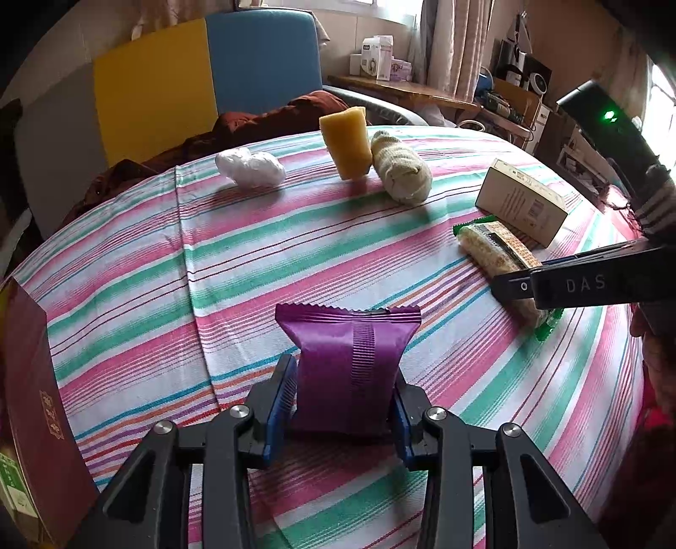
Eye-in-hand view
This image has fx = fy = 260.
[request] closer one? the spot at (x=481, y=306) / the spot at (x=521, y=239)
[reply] Closer: the spot at (x=481, y=306)
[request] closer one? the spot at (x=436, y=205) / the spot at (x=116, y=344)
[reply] Closer: the spot at (x=116, y=344)
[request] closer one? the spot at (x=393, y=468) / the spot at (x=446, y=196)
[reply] Closer: the spot at (x=393, y=468)
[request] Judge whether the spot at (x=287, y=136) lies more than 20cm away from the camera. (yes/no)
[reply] Yes.
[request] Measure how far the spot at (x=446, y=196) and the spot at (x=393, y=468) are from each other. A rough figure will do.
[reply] ~25cm
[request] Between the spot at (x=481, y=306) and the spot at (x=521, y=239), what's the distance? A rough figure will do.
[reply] Roughly 13cm.
